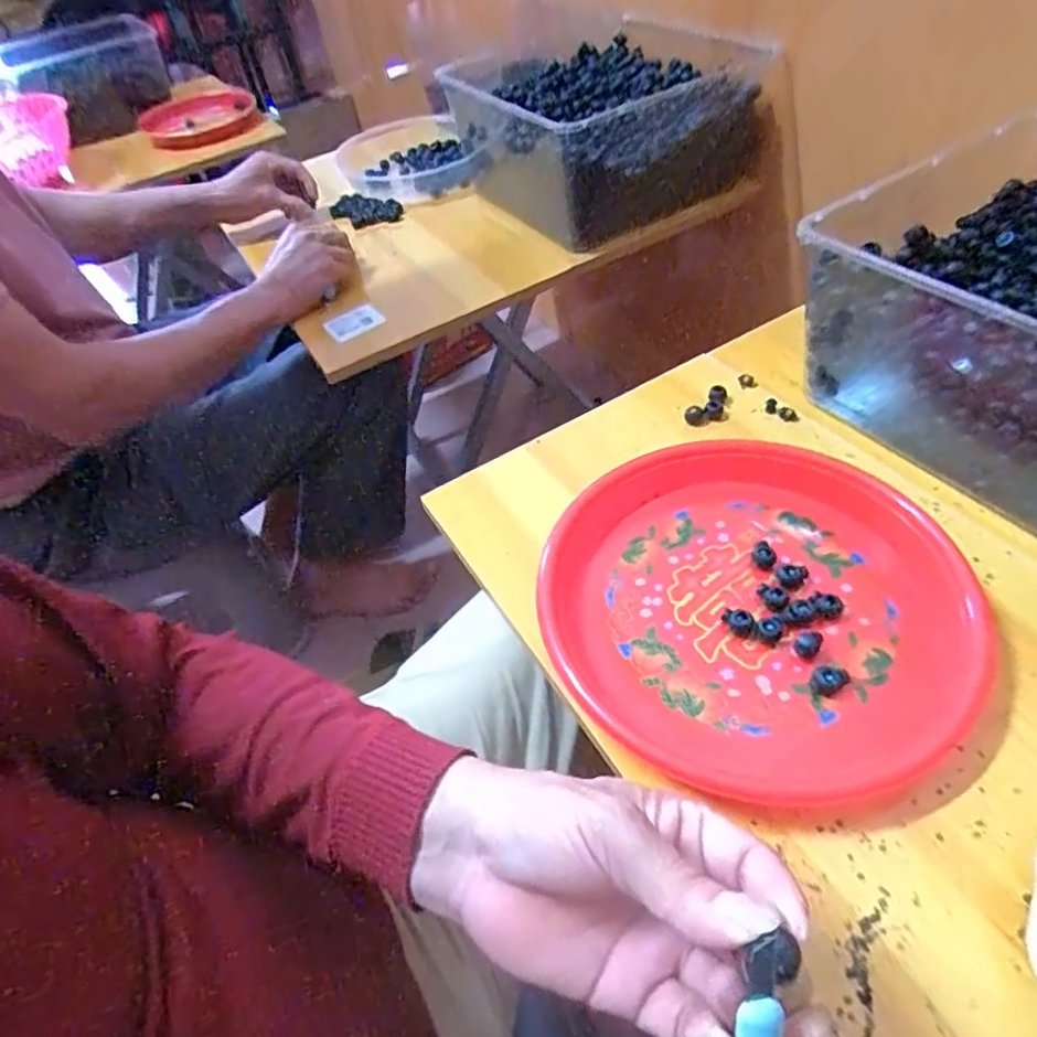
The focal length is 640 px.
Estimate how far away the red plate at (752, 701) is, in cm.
40.5
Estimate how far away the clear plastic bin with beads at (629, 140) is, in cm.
83.0
